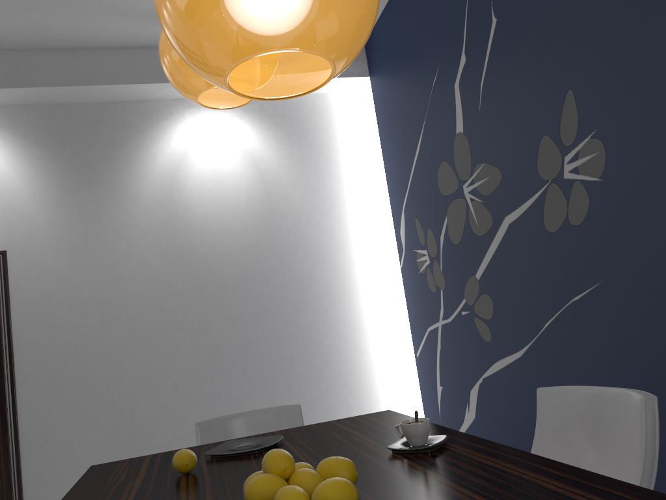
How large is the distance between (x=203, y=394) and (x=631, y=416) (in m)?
3.35

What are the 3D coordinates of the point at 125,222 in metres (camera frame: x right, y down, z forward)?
(-1.63, -0.21, 4.55)

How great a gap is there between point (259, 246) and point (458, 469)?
11.9 feet

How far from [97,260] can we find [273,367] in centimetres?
160

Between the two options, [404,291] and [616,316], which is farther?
[404,291]

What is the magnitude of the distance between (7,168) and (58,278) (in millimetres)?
936

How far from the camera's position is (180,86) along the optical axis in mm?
1683

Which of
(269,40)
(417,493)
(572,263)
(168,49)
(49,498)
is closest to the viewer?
(269,40)

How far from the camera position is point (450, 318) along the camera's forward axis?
154 inches

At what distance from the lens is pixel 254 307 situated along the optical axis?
4.67m

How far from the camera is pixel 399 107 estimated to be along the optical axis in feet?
14.3

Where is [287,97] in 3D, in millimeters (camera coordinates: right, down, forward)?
(-77, -260, 981)

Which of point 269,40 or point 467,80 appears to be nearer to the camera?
point 269,40

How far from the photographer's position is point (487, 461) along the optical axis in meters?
1.32

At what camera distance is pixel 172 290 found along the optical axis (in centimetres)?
454

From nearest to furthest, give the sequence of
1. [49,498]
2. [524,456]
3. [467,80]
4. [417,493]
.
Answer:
[417,493] < [524,456] < [467,80] < [49,498]

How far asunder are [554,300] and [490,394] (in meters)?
0.95

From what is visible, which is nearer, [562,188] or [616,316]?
[616,316]

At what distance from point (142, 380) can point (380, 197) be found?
247 centimetres

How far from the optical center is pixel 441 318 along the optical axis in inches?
159

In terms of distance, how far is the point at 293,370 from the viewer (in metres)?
4.66

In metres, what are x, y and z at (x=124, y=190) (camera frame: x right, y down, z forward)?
(-1.66, -0.47, 4.58)

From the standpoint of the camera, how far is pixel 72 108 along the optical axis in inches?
181
